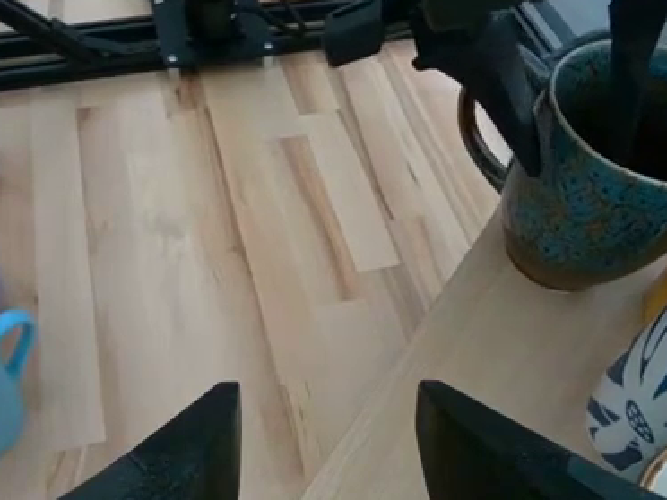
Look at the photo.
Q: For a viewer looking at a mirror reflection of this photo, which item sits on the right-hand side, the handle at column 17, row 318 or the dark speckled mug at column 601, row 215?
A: the handle
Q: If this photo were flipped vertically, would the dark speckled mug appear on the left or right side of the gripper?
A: right
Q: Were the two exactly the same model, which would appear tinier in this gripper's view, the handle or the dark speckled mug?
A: the handle
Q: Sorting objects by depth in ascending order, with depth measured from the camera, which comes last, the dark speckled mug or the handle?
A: the handle
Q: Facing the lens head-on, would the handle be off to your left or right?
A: right
